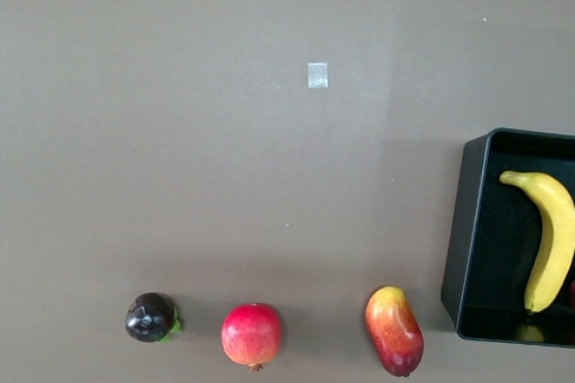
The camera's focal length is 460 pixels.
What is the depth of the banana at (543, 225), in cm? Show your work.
Physical size ≈ 15.7 cm
Endpoints: (533, 173), (557, 293)
Apparent size = √((557 − 533)² + (293 − 173)²) = 122 px
Distance from the camera = focal length × physical size ÷ apparent size = 460 × 15.7 ÷ 122 = 59.2 cm
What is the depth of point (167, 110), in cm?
56.6
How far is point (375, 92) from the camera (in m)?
0.567
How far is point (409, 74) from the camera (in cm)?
56.4
